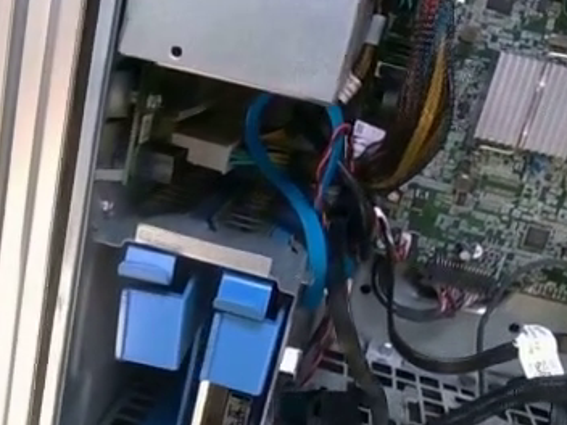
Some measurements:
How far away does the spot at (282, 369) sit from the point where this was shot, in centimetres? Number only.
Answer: 26.0
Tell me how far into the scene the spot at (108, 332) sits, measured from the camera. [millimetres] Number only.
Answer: 254
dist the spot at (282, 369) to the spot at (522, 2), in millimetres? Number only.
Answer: 196
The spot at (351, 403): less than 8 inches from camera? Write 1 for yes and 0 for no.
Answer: 1
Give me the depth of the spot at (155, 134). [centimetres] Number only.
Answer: 22.1
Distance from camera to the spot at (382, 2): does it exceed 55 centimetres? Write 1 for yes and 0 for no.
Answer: 0
